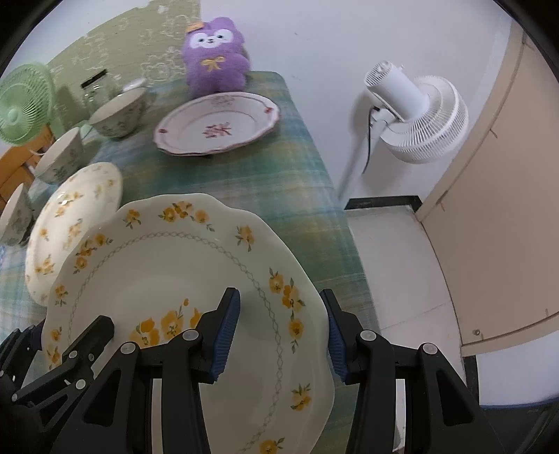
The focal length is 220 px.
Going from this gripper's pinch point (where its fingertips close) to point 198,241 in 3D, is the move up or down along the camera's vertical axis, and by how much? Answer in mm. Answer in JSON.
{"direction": "up", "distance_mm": 35}

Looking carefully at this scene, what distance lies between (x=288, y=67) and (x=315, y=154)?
1.291 feet

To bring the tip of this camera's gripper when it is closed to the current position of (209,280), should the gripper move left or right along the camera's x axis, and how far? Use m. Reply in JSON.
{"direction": "left", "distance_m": 0.046}

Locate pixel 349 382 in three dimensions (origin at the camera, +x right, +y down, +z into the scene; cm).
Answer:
(2.7, 5.4, 6.4)

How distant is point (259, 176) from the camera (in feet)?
0.76

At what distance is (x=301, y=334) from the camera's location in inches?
3.81

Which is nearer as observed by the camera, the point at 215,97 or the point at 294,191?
the point at 294,191

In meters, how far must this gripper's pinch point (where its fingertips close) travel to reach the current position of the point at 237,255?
0.04

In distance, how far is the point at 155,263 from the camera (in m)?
0.14

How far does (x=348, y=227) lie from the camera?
0.663 ft

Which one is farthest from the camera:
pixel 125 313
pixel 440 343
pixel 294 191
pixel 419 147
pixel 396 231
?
pixel 396 231

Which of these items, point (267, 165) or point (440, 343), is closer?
point (267, 165)

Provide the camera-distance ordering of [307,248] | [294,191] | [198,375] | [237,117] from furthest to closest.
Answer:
1. [237,117]
2. [294,191]
3. [307,248]
4. [198,375]

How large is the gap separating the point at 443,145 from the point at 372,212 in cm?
77.4

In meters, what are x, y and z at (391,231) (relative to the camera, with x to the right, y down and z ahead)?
(0.608, -0.041, 1.046)

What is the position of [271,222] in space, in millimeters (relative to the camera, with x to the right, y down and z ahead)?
(-6, -15, 201)

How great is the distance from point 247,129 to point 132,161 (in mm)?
181

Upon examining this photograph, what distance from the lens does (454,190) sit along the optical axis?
775 millimetres

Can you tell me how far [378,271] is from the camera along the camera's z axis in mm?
944

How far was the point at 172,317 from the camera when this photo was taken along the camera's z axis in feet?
0.40

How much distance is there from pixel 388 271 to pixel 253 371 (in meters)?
1.01

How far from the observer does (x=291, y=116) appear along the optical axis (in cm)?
30.3

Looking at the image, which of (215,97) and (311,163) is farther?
(215,97)

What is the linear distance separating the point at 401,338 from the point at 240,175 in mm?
968

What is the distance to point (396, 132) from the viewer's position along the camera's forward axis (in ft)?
1.45

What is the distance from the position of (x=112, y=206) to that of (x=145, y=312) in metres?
0.12

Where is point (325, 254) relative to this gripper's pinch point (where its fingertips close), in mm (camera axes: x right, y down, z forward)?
(41, -23, 58)
